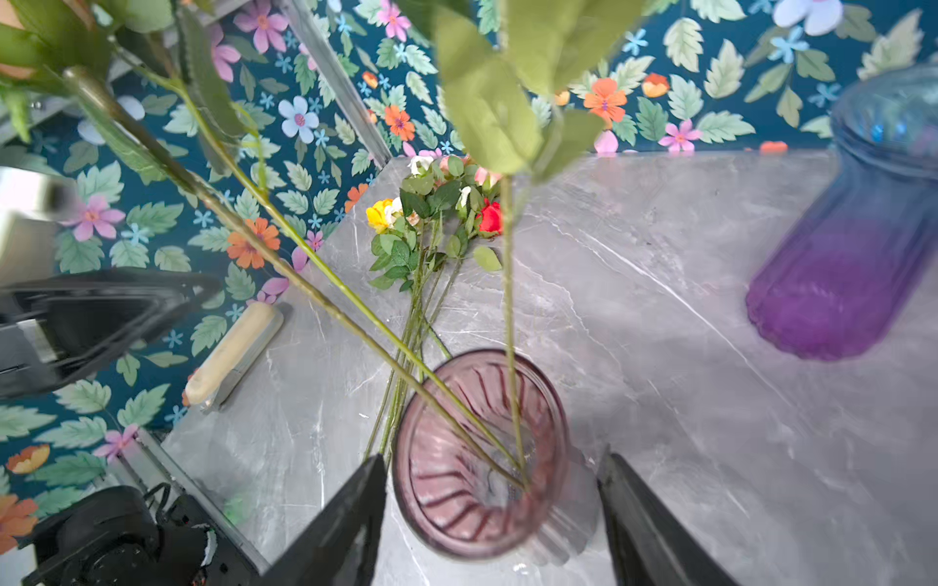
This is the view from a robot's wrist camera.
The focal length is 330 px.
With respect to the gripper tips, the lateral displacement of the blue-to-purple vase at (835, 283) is 28.5 cm right.
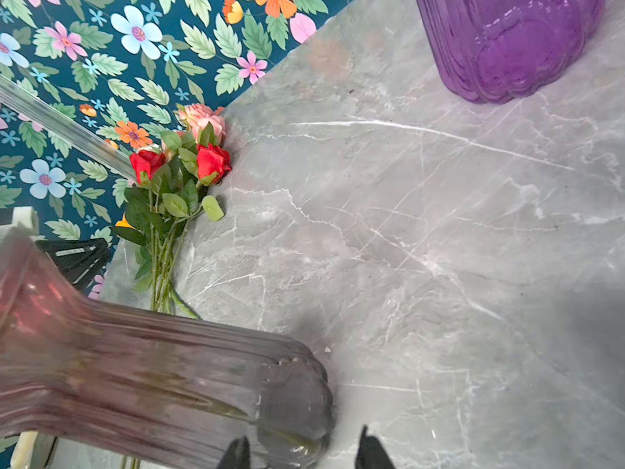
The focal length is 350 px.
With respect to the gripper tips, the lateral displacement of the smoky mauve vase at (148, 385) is 7.7 cm left.
